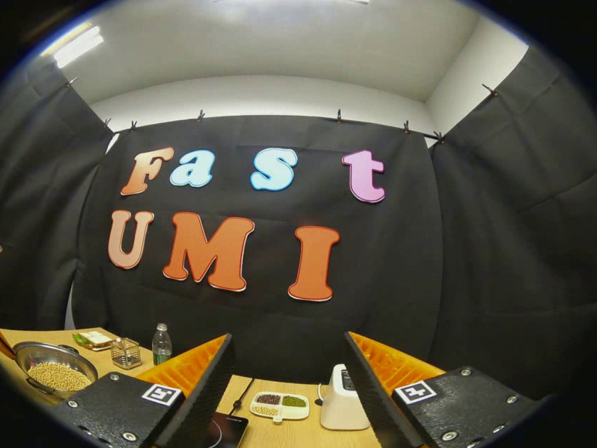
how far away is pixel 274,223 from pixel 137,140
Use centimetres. 104.7
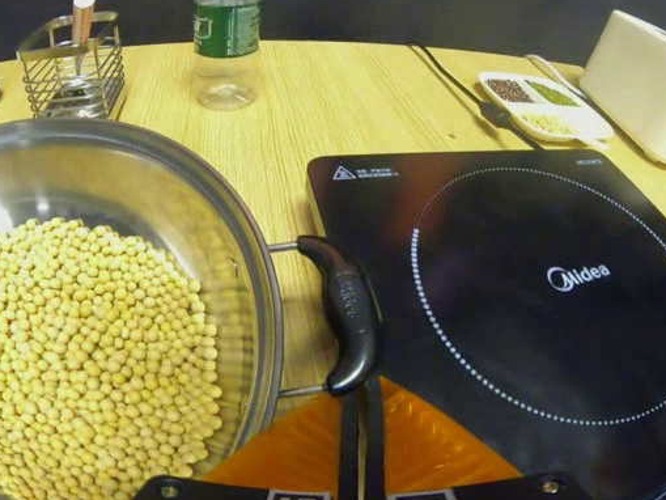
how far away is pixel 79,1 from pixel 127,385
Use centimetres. 26.8
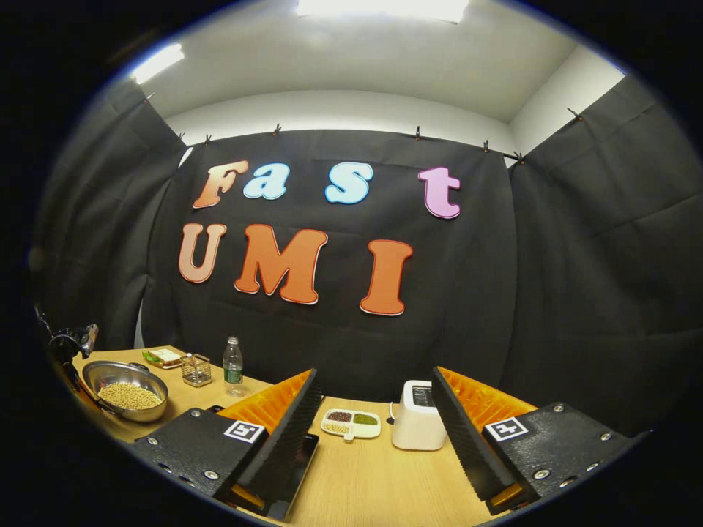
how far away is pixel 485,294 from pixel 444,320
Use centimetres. 18.0
